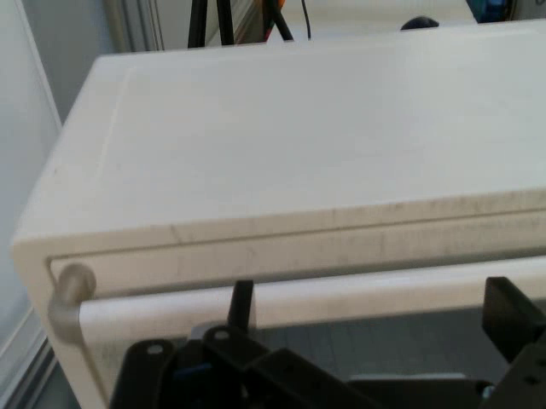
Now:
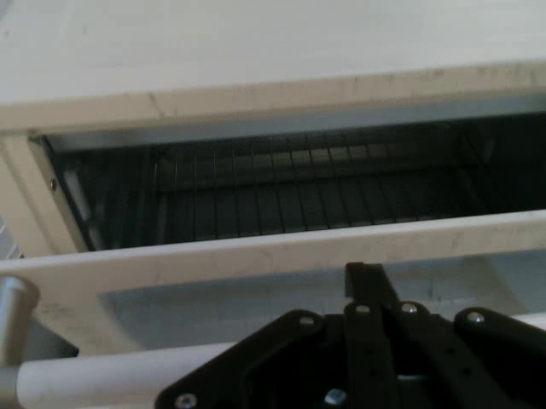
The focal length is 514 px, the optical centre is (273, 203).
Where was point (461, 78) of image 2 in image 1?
[417, 210]
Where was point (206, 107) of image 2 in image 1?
[215, 234]
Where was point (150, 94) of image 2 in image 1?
[171, 225]
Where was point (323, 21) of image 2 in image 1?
[308, 161]
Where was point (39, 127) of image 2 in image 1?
[82, 252]
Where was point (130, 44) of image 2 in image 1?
[155, 182]
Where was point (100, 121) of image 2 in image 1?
[130, 246]
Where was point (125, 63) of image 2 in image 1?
[152, 199]
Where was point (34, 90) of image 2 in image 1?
[80, 223]
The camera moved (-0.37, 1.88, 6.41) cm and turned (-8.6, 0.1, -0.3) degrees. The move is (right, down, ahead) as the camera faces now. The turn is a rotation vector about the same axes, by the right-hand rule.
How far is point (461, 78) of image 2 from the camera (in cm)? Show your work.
Match in image 1: (417, 210)
Lens distortion: small
Without the rotation = (417, 210) rotated by (8.6, -0.1, 0.3) degrees = (418, 133)
Disparity in y = 133 - 78 = 55 px
Pixels from centre = 133 - 203 = -70 px
Depth = (focal length · move down - pixels from centre · move ahead) / disparity = (514 · 1.88 - (-70) · 6.41) / 55 = (966.32 - (-448.7)) / 55 = 1415.02 / 55 = 25.7 cm
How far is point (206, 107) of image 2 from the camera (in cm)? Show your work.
Match in image 1: (215, 234)
Lens distortion: small
Without the rotation = (215, 234) rotated by (8.6, -0.1, 0.3) degrees = (214, 156)
Disparity in y = 156 - 107 = 49 px
Pixels from centre = 156 - 203 = -47 px
Depth = (focal length · move down - pixels from centre · move ahead) / disparity = (514 · 1.88 - (-47) · 6.41) / 49 = (966.32 - (-301.27)) / 49 = 1267.59 / 49 = 25.9 cm
